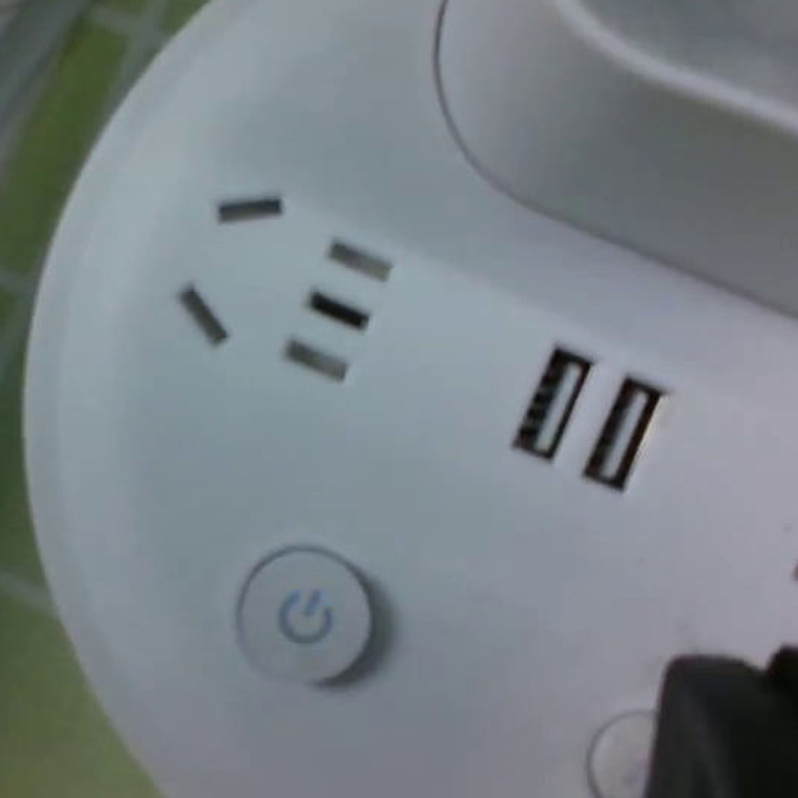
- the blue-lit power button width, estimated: 1.5 centimeters
